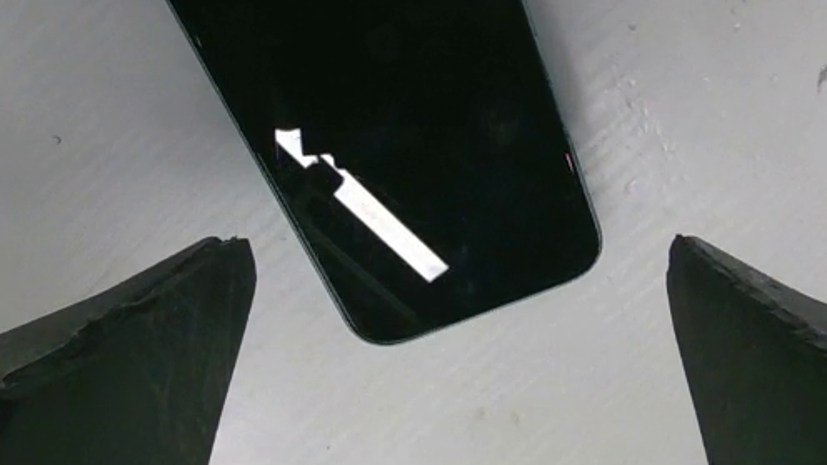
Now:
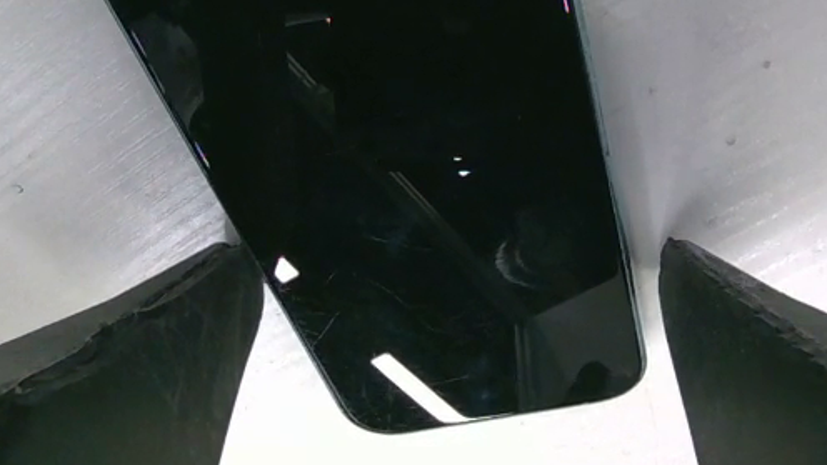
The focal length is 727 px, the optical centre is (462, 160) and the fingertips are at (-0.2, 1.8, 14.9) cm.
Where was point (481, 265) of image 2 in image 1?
[452, 153]
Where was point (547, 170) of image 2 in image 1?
[492, 57]
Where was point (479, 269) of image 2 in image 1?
[451, 157]
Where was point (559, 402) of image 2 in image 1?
[532, 289]
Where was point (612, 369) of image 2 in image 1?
[572, 245]
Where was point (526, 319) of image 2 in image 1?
[495, 202]
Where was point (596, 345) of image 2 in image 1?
[555, 221]
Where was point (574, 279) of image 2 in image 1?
[528, 155]
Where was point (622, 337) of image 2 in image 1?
[576, 209]
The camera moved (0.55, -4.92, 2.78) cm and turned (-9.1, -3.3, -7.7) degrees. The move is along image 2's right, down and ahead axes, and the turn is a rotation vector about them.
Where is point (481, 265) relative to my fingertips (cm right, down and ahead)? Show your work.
Match in image 1: (452, 153)
Lens distortion: small
Corrected for the turn = (452, 153) rotated by (9.1, 3.3, 7.7) degrees = (503, 38)
Parallax in y = 38 - 265 = -227 px
Pixels from centre = 38 - 160 = -122 px
Depth = (focal length × move down - pixels from centre × move ahead) / parallax = (727 × (-4.92) - (-122) × 2.78) / (-227) = (-3576.84 - (-339.16)) / (-227) = -3237.68 / (-227) = 14.3 cm
Right of the camera = (x - centre x) × depth / focal length = (481 - 462) × 14.3 / 727 = 0.4 cm
Down from the camera = (y - centre y) × depth / focal length = (265 - 160) × 14.3 / 727 = 2.1 cm
From the fingertips = (right, down, depth) - fingertips = (0.4, 2.1, 14.3) - (-0.2, 1.8, 14.9) = (0.6, 0.3, -0.6) cm
Between the fingers? yes
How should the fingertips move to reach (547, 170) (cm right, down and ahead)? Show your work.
Match in image 1: (492, 57)
Lens distortion: small
Corrected for the turn = (492, 57) rotated by (9.1, 3.3, 7.7) degrees = (558, -57)
Parallax in y = -57 - 170 = -227 px
Pixels from centre = -57 - 160 = -217 px
Depth = (focal length × move down - pixels from centre × move ahead) / parallax = (727 × (-4.92) - (-217) × 2.78) / (-227) = (-3576.84 - (-603.26)) / (-227) = -2973.58 / (-227) = 13.1 cm
Right of the camera = (x - centre x) × depth / focal length = (547 - 462) × 13.1 / 727 = 1.5 cm
Down from the camera = (y - centre y) × depth / focal length = (170 - 160) × 13.1 / 727 = 0.2 cm
From the fingertips = (right, down, depth) - fingertips = (1.5, 0.2, 13.1) - (-0.2, 1.8, 14.9) = (1.7, -1.6, -1.8) cm
Between the fingers? no
